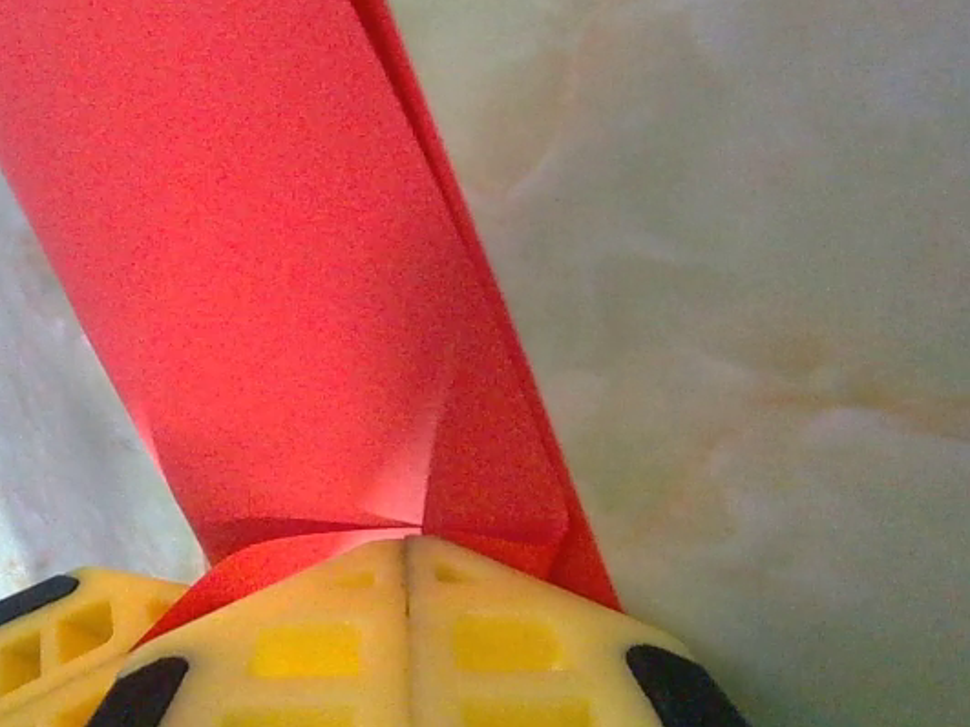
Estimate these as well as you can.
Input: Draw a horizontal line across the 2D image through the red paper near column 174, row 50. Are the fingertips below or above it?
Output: Below
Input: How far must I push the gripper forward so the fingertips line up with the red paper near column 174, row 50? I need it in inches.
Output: 0.9
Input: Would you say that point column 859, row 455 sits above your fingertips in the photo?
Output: Yes
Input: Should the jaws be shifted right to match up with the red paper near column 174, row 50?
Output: No
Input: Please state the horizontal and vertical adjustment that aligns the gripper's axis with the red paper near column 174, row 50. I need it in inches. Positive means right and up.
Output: [-1.1, 2.5]
